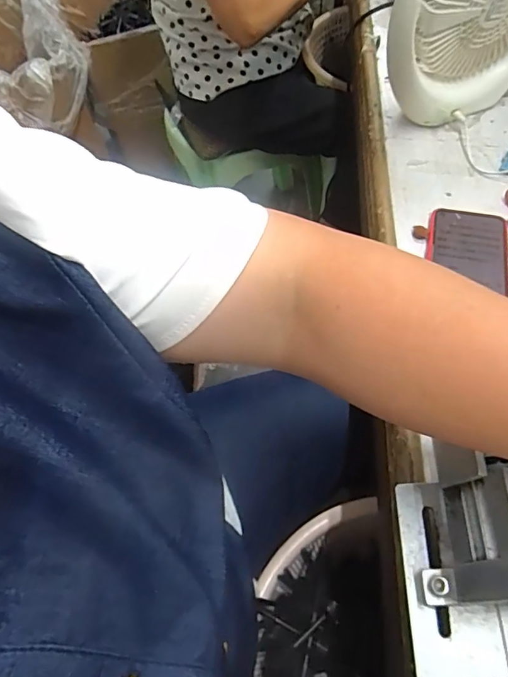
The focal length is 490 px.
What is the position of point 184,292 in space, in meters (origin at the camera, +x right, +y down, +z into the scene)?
(-0.029, -0.021, 0.227)

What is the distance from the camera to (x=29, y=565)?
0.20 metres

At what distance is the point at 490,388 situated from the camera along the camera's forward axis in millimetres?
211

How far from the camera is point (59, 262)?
191 millimetres

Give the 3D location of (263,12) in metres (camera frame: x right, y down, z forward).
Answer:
(0.019, -0.460, 0.672)

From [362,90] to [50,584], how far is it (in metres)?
0.65

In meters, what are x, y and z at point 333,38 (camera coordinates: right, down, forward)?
(0.182, -0.656, 1.025)

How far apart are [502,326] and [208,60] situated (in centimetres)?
82.1

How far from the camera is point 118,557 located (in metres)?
0.22

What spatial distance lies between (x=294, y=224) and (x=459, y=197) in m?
0.32

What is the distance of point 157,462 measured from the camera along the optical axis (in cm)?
25.2

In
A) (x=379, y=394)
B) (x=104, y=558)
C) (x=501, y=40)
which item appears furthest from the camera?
(x=501, y=40)

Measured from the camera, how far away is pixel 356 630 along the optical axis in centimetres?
48.1

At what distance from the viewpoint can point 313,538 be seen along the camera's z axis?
52.1cm

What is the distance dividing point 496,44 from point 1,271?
579mm

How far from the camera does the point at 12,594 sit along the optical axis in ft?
0.64

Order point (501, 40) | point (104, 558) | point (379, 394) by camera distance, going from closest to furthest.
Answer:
point (104, 558), point (379, 394), point (501, 40)

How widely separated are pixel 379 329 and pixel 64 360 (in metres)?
0.14

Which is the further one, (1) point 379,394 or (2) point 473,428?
(1) point 379,394

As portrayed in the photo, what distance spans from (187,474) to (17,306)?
12.3 cm

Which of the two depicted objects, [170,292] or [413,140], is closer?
[170,292]

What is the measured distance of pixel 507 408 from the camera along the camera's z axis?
209 mm
